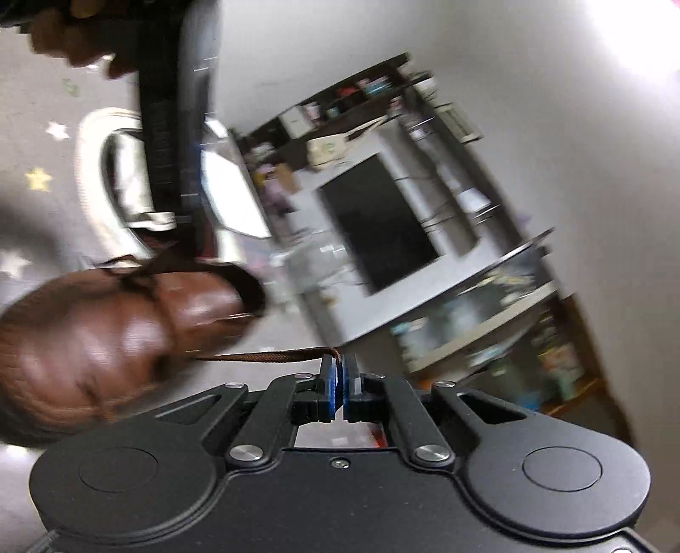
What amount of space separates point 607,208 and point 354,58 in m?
2.565

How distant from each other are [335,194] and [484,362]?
1839 mm

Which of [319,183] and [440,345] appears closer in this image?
[440,345]

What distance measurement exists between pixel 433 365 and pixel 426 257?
32.81 inches

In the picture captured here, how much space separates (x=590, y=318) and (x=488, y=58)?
2.543m

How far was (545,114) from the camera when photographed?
203.6cm

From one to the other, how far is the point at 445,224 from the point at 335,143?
1193 millimetres

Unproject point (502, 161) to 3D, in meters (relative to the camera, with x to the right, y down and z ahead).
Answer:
(1.323, -0.990, 2.215)

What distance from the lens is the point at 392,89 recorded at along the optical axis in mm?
2409

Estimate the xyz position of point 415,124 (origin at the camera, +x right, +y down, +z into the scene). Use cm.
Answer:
(65.1, -137.7, 248.4)

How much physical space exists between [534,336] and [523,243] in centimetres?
78.2

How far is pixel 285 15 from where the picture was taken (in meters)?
1.633

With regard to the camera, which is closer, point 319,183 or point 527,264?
point 527,264

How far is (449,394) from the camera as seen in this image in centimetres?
8.5

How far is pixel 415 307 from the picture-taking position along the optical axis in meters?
2.227

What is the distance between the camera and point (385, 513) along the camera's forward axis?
0.132 ft

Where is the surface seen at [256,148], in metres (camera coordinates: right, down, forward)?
(-0.730, -1.167, 2.527)

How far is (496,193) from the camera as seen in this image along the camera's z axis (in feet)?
7.398

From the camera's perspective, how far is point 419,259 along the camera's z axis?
2.424m

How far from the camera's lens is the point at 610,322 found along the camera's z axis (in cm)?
198.2
